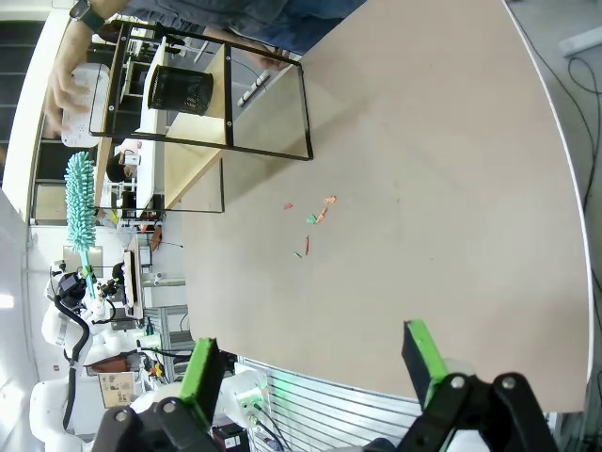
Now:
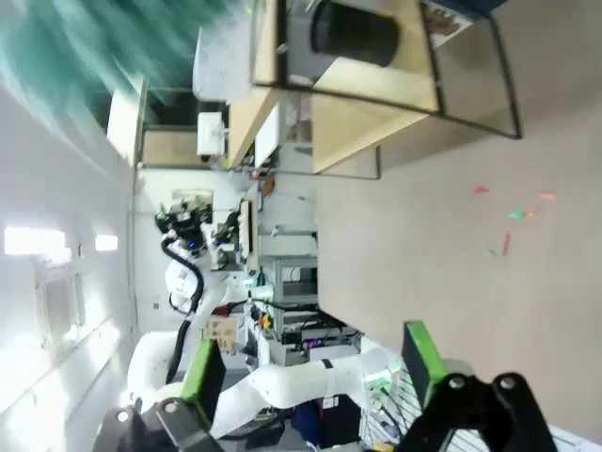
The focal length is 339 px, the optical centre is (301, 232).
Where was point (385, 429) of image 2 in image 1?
[268, 445]
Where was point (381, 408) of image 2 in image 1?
[257, 423]
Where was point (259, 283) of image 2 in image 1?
[148, 334]
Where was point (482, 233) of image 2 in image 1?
[291, 240]
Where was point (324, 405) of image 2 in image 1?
[226, 444]
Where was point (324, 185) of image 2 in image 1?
[185, 223]
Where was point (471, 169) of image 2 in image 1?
[281, 191]
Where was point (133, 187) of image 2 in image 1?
[26, 244]
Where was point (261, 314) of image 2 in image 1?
[153, 363]
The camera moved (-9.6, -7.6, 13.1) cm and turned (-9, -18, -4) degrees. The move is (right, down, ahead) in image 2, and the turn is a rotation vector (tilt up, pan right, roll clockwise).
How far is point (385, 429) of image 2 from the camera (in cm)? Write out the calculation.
Same point in image 1: (268, 445)
Lens distortion: too large to triangulate
Depth ≈ 91.3 cm
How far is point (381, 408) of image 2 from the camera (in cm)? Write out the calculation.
Same point in image 1: (257, 423)
Lens distortion: too large to triangulate
Depth ≈ 88.3 cm
